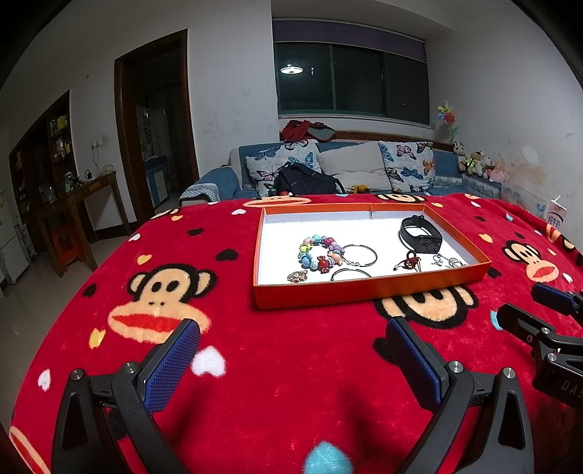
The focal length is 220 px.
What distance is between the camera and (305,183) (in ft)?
4.619

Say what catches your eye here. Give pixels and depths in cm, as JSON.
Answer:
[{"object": "red blanket", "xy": [292, 383], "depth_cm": 14.4}, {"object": "jewelry", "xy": [321, 253], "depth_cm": 28.3}, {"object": "orange tray", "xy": [364, 288], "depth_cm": 20.1}]

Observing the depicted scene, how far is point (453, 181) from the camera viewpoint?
5.743 feet

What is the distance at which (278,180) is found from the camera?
1.435 metres

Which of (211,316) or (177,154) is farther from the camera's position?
(177,154)

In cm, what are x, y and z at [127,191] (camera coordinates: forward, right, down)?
(185.1, -175.6, -66.7)

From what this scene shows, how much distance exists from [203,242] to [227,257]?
0.240 ft

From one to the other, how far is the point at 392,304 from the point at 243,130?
1965 mm

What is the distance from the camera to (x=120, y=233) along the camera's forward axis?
2074mm

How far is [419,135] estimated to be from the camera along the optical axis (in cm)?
217.1

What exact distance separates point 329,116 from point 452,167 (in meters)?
1.406

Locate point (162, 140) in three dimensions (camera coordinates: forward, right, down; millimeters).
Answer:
(3040, -2237, -1948)

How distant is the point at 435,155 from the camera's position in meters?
1.705

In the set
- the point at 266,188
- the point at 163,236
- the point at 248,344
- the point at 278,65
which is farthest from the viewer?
the point at 278,65

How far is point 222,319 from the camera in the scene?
20.1 centimetres

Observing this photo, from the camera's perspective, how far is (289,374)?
0.150 m

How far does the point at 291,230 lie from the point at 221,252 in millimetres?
108

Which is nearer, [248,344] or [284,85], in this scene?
[248,344]
